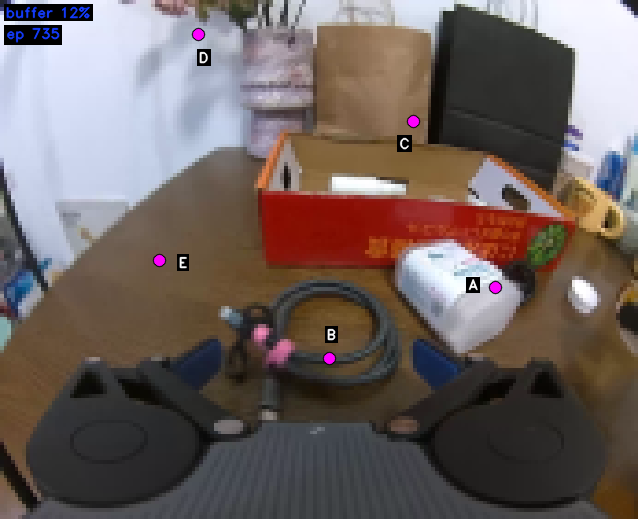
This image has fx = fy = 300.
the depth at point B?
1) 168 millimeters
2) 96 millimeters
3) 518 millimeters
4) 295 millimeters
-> 1)
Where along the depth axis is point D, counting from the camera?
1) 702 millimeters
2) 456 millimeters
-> 2)
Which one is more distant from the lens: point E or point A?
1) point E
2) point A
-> 1)
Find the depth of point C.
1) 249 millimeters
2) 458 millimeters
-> 2)
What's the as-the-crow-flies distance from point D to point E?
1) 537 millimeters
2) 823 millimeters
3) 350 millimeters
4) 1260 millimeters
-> 1)
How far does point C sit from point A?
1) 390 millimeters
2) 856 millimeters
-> 1)
